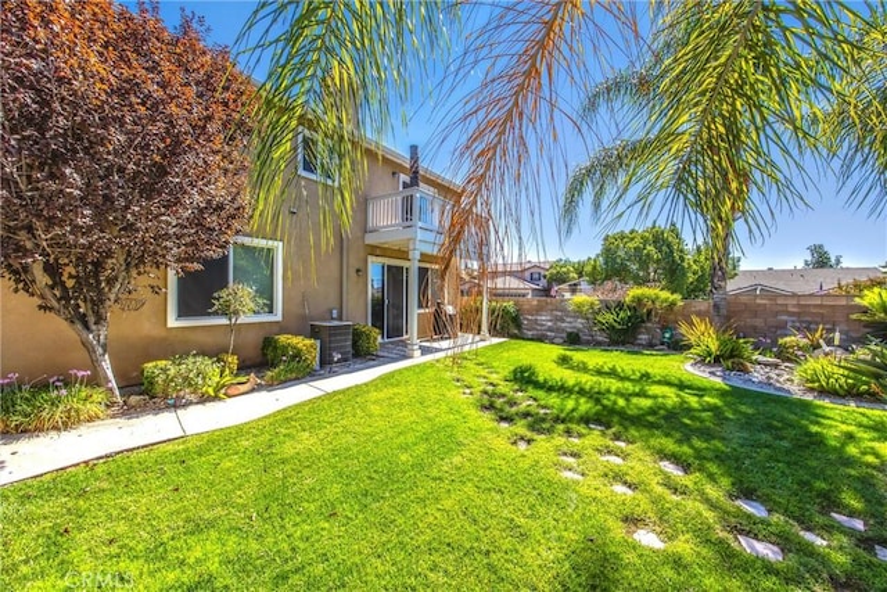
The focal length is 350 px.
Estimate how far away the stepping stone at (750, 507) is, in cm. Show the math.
Edge pixels: (736, 500), (768, 516)
Actual size ~ 30.9 cm
Apparent size = sqrt((768 - 736)**2 + (516 - 500)**2) = 36 px
Distance = focal length * actual size / apparent size = 350 * 30.9 / 36 = 300.4 cm
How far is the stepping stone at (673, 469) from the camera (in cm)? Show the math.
Edge pixels: (658, 462), (685, 475)
Actual size ~ 30.5 cm
Apparent size = sqrt((685 - 658)**2 + (475 - 462)**2) = 30 px
Distance = focal length * actual size / apparent size = 350 * 30.5 / 30 = 355.8 cm
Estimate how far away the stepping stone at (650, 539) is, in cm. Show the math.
Edge pixels: (632, 534), (665, 544)
Actual size ~ 25.3 cm
Apparent size = sqrt((665 - 632)**2 + (544 - 534)**2) = 34 px
Distance = focal length * actual size / apparent size = 350 * 25.3 / 34 = 260.4 cm
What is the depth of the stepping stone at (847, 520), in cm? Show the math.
Edge pixels: (830, 515), (865, 527)
Actual size ~ 29.4 cm
Apparent size = sqrt((865 - 830)**2 + (527 - 515)**2) = 37 px
Distance = focal length * actual size / apparent size = 350 * 29.4 / 37 = 278.1 cm
